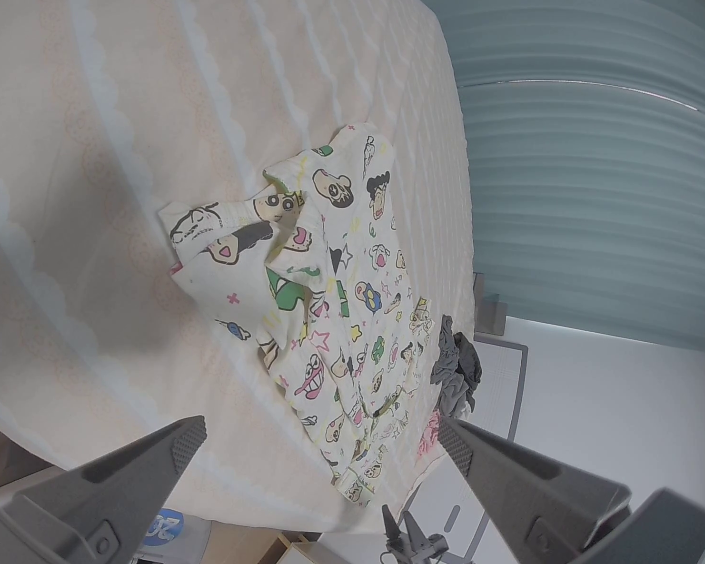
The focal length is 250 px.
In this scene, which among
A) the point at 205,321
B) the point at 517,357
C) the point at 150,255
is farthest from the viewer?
the point at 517,357

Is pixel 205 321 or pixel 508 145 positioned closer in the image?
pixel 205 321

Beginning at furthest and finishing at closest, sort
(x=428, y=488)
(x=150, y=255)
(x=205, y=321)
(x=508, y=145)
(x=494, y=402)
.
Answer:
(x=494, y=402), (x=508, y=145), (x=428, y=488), (x=205, y=321), (x=150, y=255)

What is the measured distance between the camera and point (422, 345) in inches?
23.60

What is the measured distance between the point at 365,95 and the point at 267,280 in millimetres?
297

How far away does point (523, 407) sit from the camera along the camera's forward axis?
1308 millimetres

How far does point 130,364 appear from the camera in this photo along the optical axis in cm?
10.6

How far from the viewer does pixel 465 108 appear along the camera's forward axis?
115.5 cm

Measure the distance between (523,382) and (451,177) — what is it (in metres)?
1.45

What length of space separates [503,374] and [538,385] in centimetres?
25.6

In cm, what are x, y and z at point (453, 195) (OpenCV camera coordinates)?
(34.9, -29.8, 80.9)

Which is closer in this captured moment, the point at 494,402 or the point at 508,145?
the point at 508,145

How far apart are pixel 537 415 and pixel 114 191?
6.434ft

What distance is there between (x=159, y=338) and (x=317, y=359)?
136 millimetres

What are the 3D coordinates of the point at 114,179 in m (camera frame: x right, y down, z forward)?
(-0.128, -0.060, 0.093)

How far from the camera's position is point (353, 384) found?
0.29 m

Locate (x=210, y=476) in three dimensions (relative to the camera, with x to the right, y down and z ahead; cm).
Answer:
(-11.9, 16.7, 15.2)

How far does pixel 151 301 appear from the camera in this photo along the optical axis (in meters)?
0.12

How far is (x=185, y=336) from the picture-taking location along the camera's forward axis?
0.452 feet

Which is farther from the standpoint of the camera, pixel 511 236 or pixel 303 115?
pixel 511 236

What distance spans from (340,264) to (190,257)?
0.17 meters

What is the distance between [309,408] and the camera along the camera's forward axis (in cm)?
22.6

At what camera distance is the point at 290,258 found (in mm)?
158
